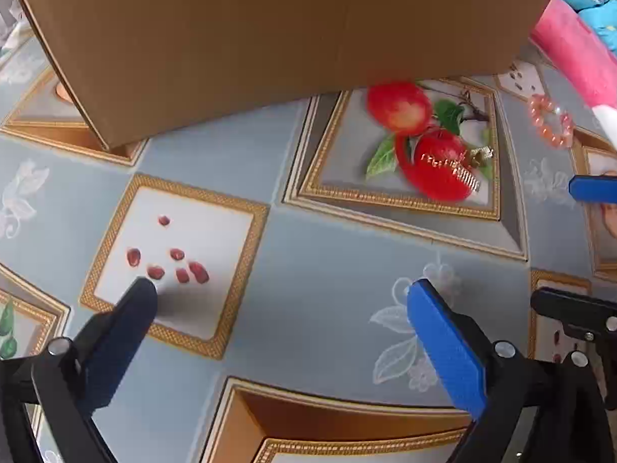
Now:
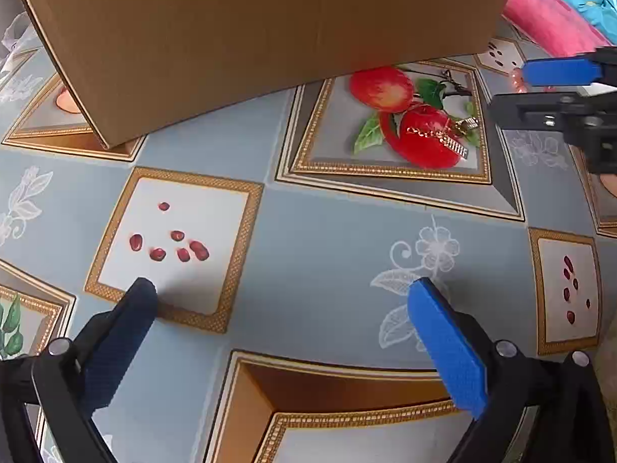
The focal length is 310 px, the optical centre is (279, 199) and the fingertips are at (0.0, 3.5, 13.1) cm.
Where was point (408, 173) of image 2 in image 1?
[419, 204]
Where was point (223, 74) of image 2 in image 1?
[234, 82]
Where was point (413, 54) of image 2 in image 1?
[433, 71]
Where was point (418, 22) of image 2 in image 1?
[445, 42]
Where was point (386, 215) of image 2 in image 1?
[392, 248]
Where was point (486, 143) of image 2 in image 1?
[499, 175]
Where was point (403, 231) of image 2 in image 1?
[407, 267]
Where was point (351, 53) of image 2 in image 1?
[369, 67]
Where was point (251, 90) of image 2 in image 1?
[263, 99]
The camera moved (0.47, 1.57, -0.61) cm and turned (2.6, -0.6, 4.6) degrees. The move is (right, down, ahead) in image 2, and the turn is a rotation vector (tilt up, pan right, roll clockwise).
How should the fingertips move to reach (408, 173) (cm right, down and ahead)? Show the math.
Same point in image 1: (419, 204)
Lens distortion: small
With the camera's turn undone = (419, 204) rotated by (-2.6, 0.6, -4.6) degrees = (424, 207)
Shift in y = 207 - 173 = 34 px
Pixels from centre = 207 - 199 = 8 px
Depth = (focal length * move down - pixels from centre * move ahead) / shift = (310 * 1.57 - 8 * (-0.61)) / 34 = (486.7 - (-4.88)) / 34 = 491.58 / 34 = 14.5 cm
Right of the camera ≈ 6.5 cm
Down from the camera ≈ -1.3 cm
Offset = (right, down, depth) - fingertips = (6.5, -1.3, 14.5) - (0.0, 3.5, 13.1) = (6.5, -4.8, 1.4) cm
Would closing now pinch that exact spot? no
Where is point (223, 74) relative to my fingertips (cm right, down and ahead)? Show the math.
Same point in image 1: (234, 82)
Lens distortion: too large to triangulate
Depth by eye ≈ 14.1 cm
Right of the camera ≈ -2.7 cm
Down from the camera ≈ -6.1 cm
Offset = (right, down, depth) - fingertips = (-2.7, -6.1, 14.1) - (0.0, 3.5, 13.1) = (-2.7, -9.6, 1.0) cm
Would closing now pinch that exact spot? no
